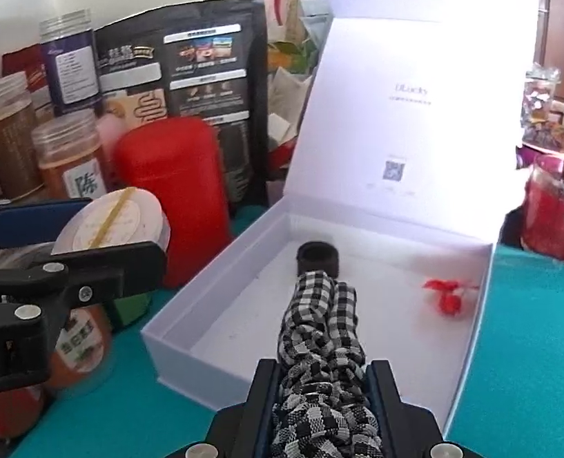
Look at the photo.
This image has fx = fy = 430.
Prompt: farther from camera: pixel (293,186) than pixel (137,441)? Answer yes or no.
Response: yes

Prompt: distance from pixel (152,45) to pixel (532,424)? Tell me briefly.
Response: That's roughly 50.9 cm.

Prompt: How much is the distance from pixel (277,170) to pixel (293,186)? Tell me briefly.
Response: Roughly 8.0 cm in a straight line.

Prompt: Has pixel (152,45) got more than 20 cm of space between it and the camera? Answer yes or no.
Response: yes

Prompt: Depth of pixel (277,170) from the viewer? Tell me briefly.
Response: Close to 51.4 cm.

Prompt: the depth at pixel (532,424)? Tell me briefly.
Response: Its depth is about 24.6 cm.

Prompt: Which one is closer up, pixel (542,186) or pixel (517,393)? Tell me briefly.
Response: Pixel (517,393).

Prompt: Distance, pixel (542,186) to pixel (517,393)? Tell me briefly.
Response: Close to 22.5 cm.

